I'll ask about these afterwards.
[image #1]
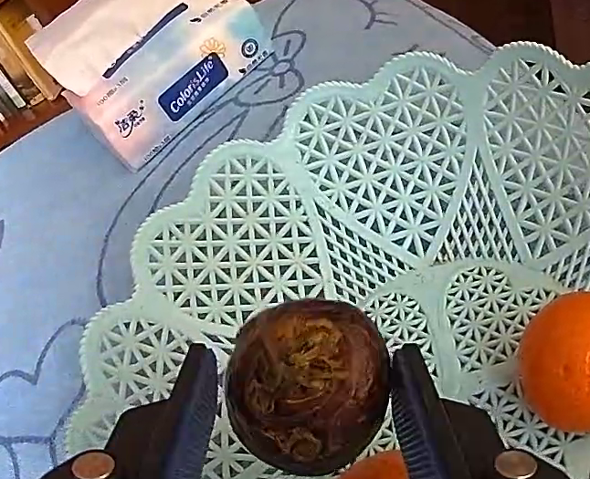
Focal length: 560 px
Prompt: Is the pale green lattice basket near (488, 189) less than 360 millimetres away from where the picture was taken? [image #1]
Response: yep

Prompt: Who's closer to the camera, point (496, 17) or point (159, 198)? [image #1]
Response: point (159, 198)

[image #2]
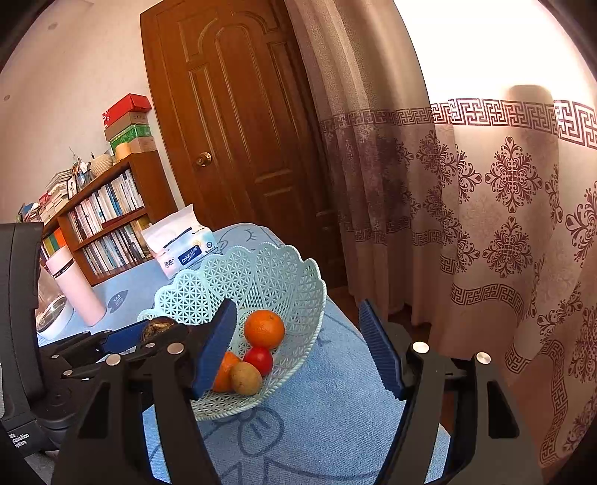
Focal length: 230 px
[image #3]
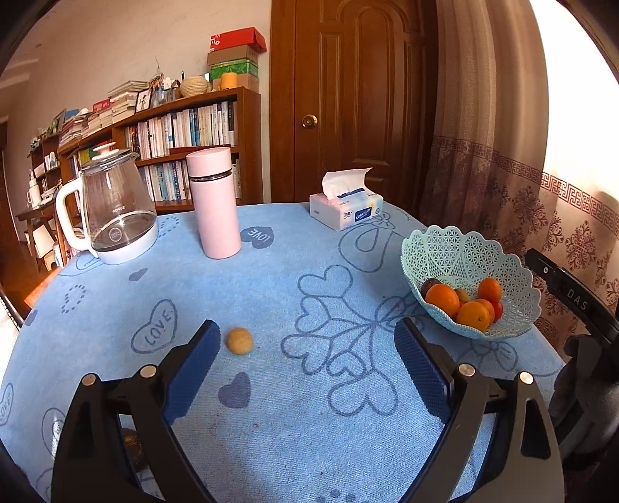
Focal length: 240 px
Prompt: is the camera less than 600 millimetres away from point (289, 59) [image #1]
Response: yep

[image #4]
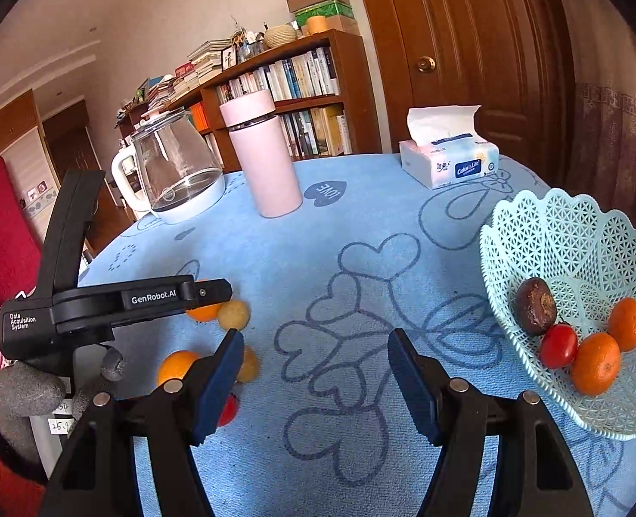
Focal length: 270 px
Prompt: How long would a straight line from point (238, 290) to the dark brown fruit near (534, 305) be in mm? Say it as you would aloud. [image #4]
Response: two hundred forty-four millimetres

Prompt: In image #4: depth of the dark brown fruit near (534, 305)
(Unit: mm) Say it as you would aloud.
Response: one hundred twenty-four millimetres

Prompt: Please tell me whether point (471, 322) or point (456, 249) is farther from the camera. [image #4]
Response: point (456, 249)

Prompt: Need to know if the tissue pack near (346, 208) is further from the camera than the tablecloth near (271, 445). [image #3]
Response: yep

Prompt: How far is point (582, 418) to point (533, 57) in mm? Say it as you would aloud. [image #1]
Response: one hundred twenty millimetres

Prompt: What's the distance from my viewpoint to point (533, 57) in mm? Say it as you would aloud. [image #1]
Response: one hundred seventy-five millimetres

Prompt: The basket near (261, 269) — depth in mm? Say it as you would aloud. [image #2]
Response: two hundred eighty-one millimetres

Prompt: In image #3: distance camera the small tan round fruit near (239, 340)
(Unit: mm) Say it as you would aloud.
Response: two hundred eight millimetres

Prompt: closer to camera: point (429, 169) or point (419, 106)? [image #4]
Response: point (429, 169)

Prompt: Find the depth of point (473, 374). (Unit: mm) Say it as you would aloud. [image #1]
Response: one hundred seventy-two millimetres

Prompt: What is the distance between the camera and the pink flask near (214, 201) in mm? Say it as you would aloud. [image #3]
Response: three hundred seven millimetres

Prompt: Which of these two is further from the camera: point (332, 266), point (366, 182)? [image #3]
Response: point (366, 182)

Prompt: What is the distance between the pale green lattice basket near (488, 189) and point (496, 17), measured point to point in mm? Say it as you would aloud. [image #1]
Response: one thousand four millimetres

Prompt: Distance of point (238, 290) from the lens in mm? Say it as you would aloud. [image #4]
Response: two hundred forty-three millimetres

